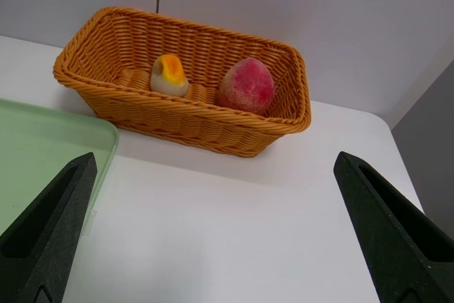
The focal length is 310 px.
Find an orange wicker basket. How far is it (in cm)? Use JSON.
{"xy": [108, 56], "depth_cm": 45.1}
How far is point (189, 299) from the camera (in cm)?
28.8
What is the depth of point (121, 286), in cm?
28.7
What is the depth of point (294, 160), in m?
0.427
